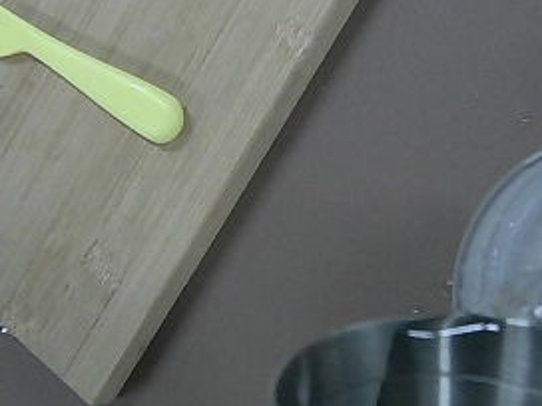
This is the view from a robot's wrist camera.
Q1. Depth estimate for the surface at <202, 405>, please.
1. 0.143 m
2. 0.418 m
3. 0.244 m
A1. 2.

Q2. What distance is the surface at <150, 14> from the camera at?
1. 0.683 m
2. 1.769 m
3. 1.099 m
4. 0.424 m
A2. 4.

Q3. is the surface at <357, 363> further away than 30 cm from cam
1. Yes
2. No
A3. 2.

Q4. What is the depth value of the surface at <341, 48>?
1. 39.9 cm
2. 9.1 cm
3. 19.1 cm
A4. 1.

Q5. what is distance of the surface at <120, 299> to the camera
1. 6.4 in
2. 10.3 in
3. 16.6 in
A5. 3.

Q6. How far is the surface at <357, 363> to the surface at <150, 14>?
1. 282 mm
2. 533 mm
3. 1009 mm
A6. 1.

